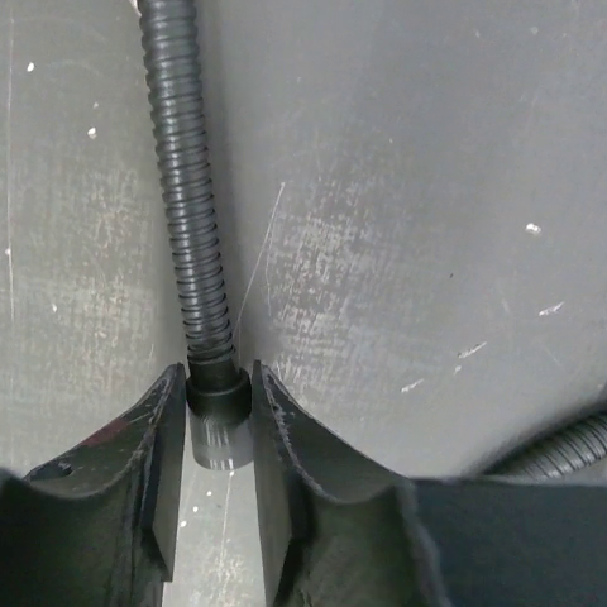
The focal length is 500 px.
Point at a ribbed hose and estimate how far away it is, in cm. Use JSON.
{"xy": [602, 435], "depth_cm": 16.5}
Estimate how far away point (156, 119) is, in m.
0.12
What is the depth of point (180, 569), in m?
0.19
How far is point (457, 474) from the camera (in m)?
0.18
